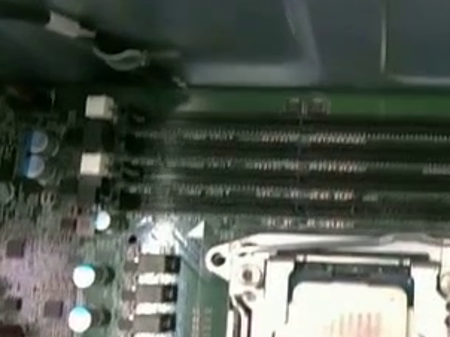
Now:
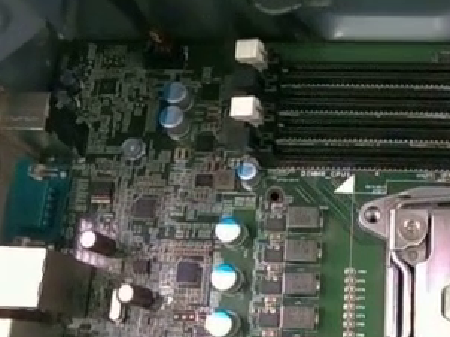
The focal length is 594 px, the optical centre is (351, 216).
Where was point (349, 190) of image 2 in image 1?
[199, 234]
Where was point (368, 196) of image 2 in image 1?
[216, 240]
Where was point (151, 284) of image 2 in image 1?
[21, 320]
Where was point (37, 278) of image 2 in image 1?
out of view
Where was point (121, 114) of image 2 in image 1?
out of view
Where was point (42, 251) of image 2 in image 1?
out of view
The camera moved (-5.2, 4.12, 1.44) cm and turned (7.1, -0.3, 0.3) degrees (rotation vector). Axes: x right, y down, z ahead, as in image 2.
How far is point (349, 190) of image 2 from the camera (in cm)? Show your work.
In image 1: (199, 234)
Lens distortion: small
With the camera's turn undone = (199, 234) rotated by (-7.1, 0.3, -0.3) degrees = (201, 309)
Shift in x = 201 - 349 = -148 px
Pixels from centre = 201 - 351 = -150 px
Depth = (focal length * move right - pixels from centre * move ahead) / shift = (594 * (-5.2) - (-150) * 1.44) / (-148) = (-3088.8 - (-216)) / (-148) = -2872.8 / (-148) = 19.4 cm
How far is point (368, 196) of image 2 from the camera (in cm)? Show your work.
In image 1: (216, 240)
Lens distortion: small
With the camera's turn undone = (216, 240) rotated by (-7.1, 0.3, -0.3) degrees = (218, 315)
Shift in x = 218 - 368 = -150 px
Pixels from centre = 218 - 351 = -133 px
Depth = (focal length * move right - pixels from centre * move ahead) / shift = (594 * (-5.2) - (-133) * 1.44) / (-150) = (-3088.8 - (-191.52)) / (-150) = -2897.28 / (-150) = 19.3 cm
